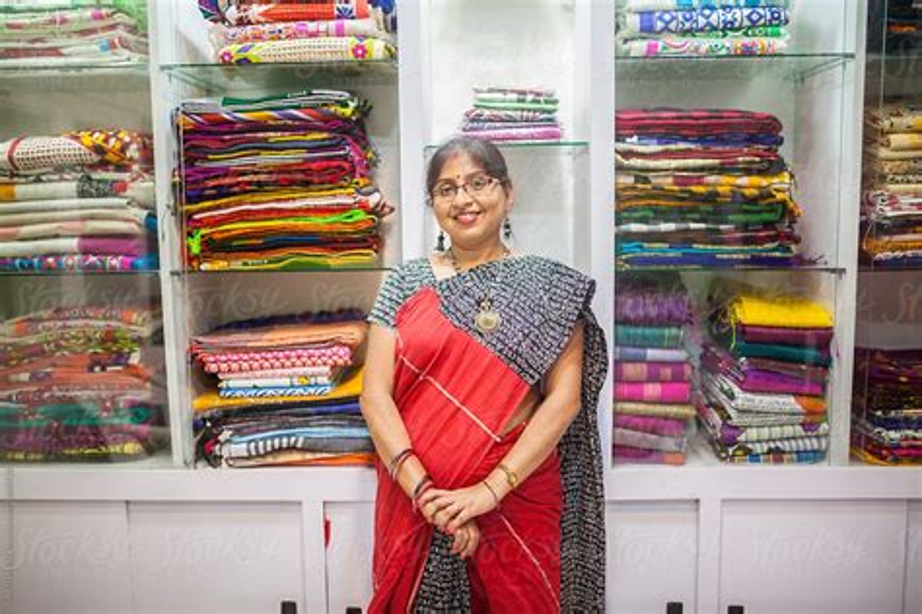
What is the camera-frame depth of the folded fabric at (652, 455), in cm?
179.5
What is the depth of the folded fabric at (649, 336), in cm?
179.3
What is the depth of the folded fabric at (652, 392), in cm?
179.4
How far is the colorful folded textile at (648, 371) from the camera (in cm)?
179.0
